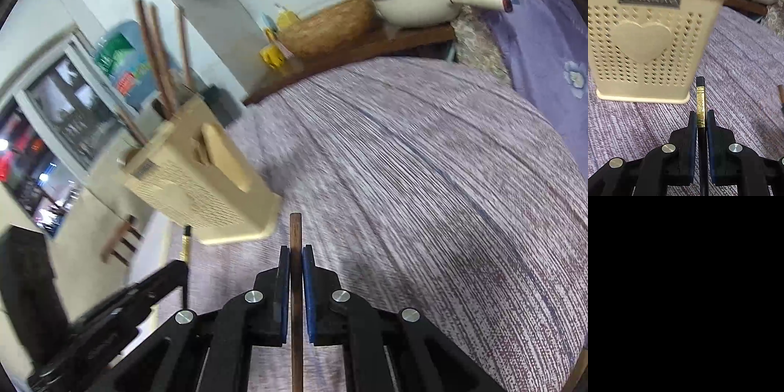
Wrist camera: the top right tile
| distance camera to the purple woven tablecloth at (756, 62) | 33.1 centimeters. |
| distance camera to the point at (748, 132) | 22.4 centimeters. |
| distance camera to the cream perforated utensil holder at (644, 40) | 14.8 centimeters. |
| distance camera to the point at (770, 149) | 20.9 centimeters. |
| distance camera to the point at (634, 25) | 13.4 centimeters. |
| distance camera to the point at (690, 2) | 12.2 centimeters. |
